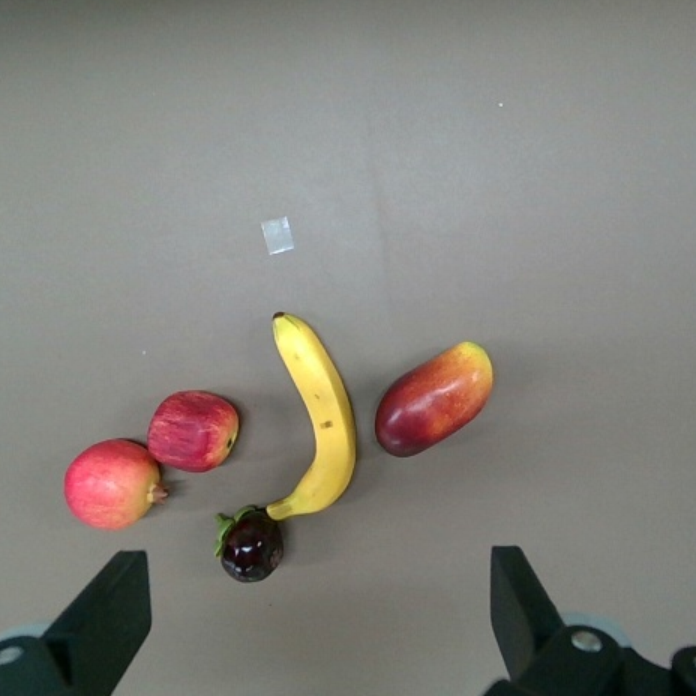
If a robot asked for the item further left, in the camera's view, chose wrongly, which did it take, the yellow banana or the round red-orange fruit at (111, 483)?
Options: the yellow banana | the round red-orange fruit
the yellow banana
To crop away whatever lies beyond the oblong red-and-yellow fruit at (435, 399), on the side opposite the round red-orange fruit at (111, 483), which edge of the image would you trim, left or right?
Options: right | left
right
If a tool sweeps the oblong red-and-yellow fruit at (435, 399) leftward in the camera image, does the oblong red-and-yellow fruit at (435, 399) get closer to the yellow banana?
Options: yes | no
yes
